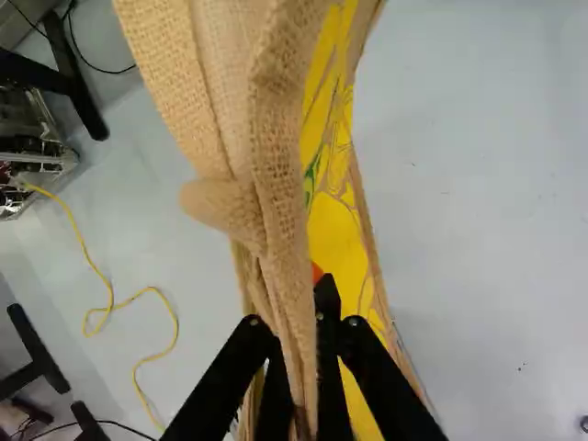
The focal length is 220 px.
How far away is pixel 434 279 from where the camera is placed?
34.13 inches

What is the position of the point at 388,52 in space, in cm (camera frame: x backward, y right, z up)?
(-74.4, 29.5, 61.0)

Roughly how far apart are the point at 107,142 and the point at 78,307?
882mm

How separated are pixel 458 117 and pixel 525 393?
1.184 metres

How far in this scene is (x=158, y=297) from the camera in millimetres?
1054

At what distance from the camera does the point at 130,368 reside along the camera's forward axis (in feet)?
3.818

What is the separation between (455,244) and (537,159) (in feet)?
1.301

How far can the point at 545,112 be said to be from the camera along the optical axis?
71.5 cm

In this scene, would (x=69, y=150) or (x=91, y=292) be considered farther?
(x=91, y=292)

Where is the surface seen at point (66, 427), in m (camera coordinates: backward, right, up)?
(-1.345, -1.566, -1.312)

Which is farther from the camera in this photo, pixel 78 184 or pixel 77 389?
pixel 77 389

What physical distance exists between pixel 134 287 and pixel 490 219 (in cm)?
156.8

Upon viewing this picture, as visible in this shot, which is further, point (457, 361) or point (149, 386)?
point (149, 386)

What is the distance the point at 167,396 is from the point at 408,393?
61.57 inches

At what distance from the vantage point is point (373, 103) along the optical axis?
0.780 m

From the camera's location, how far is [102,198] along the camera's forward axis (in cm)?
99.2

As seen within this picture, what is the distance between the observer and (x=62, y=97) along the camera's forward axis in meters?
0.926

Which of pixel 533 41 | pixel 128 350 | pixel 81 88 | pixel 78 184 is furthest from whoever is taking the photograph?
pixel 128 350

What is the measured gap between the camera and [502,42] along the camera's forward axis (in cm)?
69.5

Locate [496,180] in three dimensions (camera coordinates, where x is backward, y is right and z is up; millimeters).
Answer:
(-775, 695, 177)

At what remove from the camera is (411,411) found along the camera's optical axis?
3.24 inches

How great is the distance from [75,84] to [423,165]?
4.634 feet

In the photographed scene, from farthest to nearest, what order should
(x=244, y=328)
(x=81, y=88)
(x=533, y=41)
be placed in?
(x=81, y=88) > (x=533, y=41) > (x=244, y=328)
